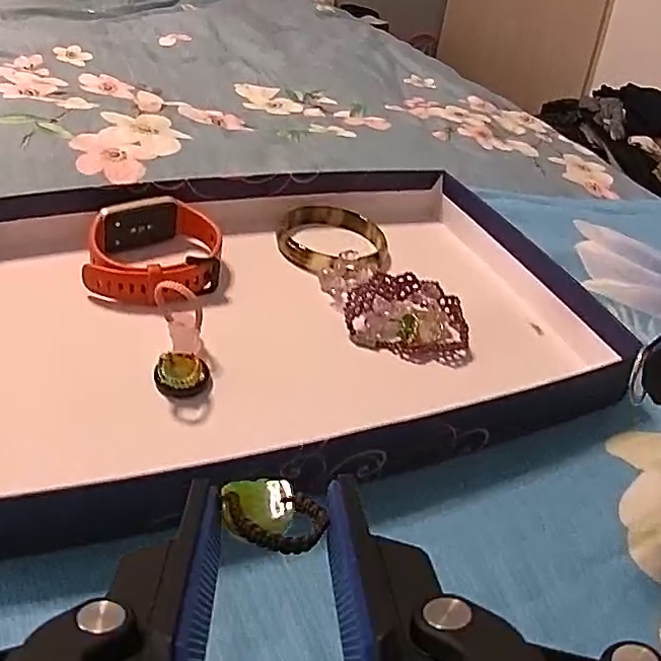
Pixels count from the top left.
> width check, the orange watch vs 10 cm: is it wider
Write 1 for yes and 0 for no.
0
